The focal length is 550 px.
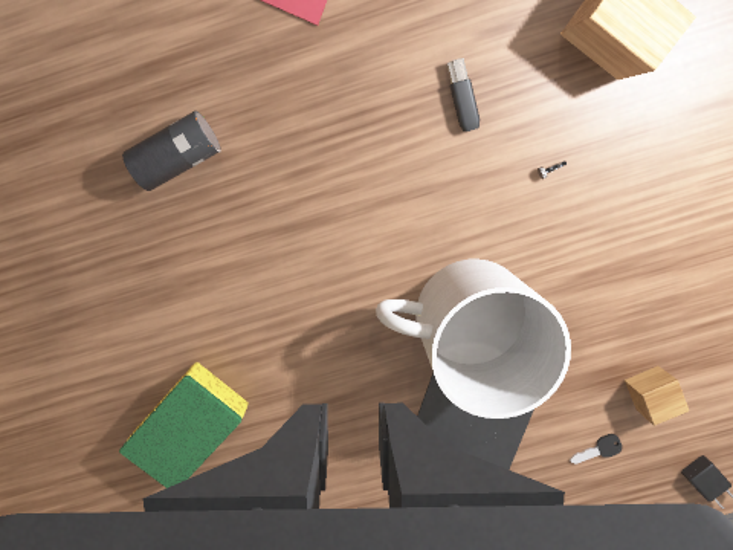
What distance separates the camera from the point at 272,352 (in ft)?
1.490

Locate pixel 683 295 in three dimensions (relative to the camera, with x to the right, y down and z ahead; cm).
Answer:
(25.6, 1.7, 45.2)

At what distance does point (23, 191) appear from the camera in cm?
42.0

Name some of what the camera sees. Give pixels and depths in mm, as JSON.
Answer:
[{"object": "key", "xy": [600, 449], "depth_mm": 478}, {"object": "bolt", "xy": [548, 170], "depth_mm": 420}, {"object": "mug", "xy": [486, 338], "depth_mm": 452}, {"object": "block", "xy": [657, 394], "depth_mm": 438}, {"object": "plug", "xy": [463, 95], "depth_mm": 401}, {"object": "sponge", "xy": [185, 427], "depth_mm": 432}]

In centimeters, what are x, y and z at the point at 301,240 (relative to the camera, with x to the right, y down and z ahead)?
(-5.1, -2.7, 43.4)

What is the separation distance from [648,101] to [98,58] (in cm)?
40.8

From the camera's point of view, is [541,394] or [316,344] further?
[316,344]

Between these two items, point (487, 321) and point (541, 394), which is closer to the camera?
point (541, 394)

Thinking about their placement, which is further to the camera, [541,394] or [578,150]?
[578,150]

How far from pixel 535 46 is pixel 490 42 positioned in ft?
0.107

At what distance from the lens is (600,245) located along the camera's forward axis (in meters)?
0.441

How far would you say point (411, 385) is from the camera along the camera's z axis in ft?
1.521

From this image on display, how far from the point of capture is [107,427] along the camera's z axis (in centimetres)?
46.6

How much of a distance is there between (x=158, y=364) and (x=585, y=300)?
13.95 inches

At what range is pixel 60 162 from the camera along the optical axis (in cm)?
41.6

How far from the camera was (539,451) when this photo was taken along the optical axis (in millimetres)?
480

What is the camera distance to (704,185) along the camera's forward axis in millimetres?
432

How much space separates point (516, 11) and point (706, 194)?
20.4 cm
